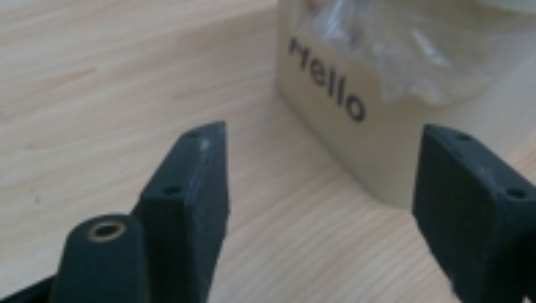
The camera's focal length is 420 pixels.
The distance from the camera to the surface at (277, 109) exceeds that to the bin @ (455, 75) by 12.4 cm.
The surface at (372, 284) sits 20.6 cm from the camera.
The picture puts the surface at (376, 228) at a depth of 22.6 cm.
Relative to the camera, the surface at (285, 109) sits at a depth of 28.0 cm.
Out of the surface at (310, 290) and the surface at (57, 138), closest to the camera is the surface at (310, 290).
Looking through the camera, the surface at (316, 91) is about 24.2 cm away.
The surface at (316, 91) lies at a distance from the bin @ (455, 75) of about 9.6 cm.
